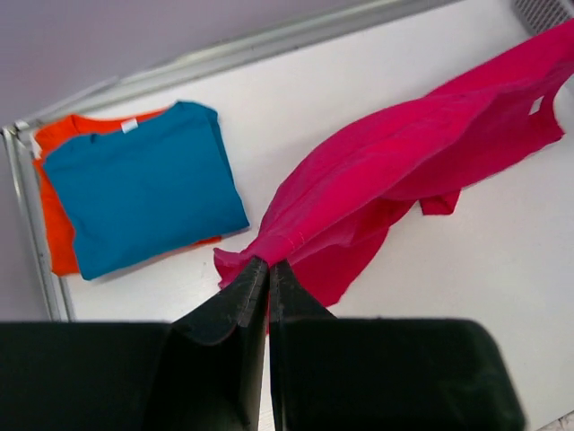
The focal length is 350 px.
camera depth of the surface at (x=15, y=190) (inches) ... 21.9
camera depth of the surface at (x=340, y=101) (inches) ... 23.8
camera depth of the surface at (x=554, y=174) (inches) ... 23.1
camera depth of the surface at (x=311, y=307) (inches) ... 3.5
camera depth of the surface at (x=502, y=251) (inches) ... 21.5
